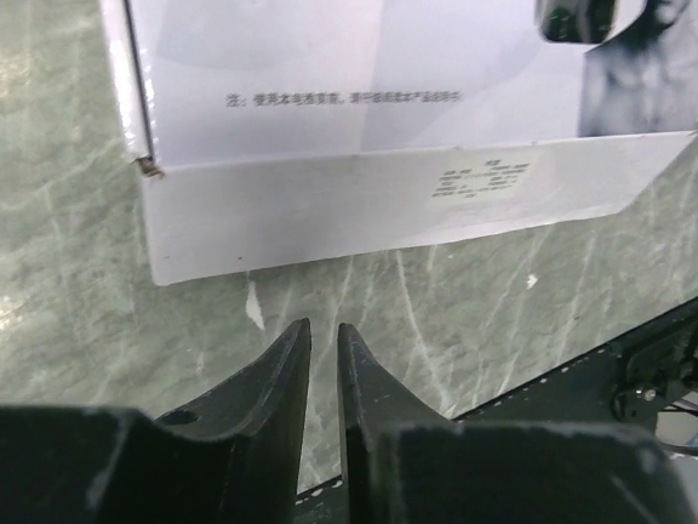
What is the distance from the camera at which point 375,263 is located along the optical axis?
24.7cm

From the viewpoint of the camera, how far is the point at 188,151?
13.7cm

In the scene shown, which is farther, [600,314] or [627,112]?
[600,314]

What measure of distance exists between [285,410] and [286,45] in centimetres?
10.7

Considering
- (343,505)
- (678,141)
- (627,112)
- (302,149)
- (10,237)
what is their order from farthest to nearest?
(343,505) > (678,141) > (627,112) > (10,237) > (302,149)

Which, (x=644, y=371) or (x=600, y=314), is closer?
(x=600, y=314)

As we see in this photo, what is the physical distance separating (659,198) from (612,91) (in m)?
0.174

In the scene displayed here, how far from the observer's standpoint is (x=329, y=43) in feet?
0.487

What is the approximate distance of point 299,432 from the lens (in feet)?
0.405

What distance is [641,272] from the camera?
0.351 meters

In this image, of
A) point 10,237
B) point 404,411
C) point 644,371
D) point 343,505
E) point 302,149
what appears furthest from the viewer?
point 644,371

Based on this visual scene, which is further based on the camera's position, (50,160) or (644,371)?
(644,371)

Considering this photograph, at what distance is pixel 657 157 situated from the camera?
0.242m

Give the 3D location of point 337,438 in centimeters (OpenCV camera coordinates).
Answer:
(-0.6, 9.9, 26.2)

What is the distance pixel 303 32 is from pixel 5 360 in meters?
0.167

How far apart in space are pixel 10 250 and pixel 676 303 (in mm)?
446

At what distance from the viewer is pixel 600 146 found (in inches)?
8.41

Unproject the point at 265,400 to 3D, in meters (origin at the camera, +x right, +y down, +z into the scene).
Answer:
(-0.015, 0.025, 0.084)

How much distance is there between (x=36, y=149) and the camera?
17.2 cm

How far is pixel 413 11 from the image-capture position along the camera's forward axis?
15.9 centimetres

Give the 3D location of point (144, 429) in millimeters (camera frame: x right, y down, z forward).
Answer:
(-16, 13, 36)

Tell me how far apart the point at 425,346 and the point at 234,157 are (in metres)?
0.174

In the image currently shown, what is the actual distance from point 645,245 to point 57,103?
1.211ft
